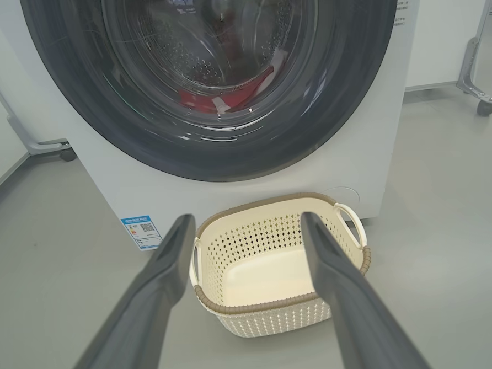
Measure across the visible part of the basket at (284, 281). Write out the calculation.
True size ≈ 23.2 cm
Edge pixels: (264, 200), (296, 328)
Size in pixels = √((296 - 264)² + (328 - 200)²) = 132 px
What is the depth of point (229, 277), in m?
0.55
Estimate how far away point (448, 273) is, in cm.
49.9
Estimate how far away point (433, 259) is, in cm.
52.7
